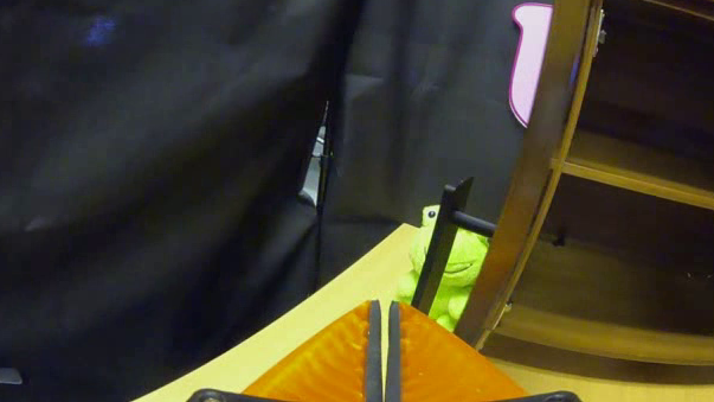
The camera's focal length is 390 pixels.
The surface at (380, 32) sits 67 centimetres from the camera.
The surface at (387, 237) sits 85 centimetres from the camera.
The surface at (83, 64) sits 32 centimetres from the camera.
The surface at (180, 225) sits 54 centimetres from the camera.
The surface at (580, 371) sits 45 centimetres from the camera.
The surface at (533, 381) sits 46 centimetres from the camera.
